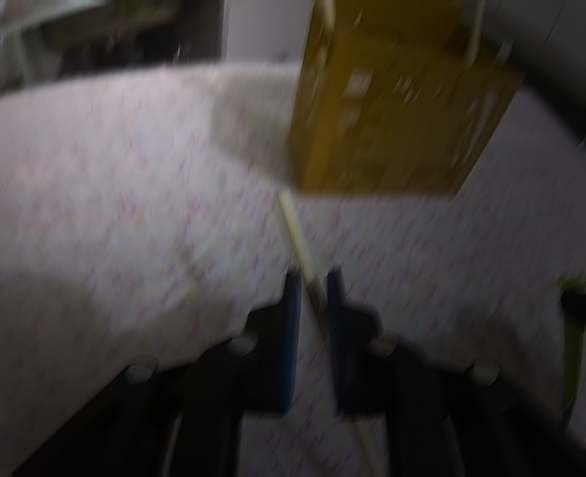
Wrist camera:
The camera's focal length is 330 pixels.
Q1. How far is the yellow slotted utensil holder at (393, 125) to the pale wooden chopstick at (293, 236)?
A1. 123 millimetres

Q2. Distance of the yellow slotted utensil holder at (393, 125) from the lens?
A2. 205 millimetres

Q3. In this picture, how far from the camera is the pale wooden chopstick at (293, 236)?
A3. 132 millimetres

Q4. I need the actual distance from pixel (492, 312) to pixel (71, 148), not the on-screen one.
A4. 371 millimetres

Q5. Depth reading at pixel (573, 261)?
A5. 251 millimetres

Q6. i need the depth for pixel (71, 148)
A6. 239 millimetres

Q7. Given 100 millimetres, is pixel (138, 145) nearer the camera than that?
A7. no

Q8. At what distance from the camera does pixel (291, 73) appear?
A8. 349 millimetres

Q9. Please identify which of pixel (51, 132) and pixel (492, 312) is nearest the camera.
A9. pixel (492, 312)

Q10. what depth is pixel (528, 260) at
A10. 245 millimetres

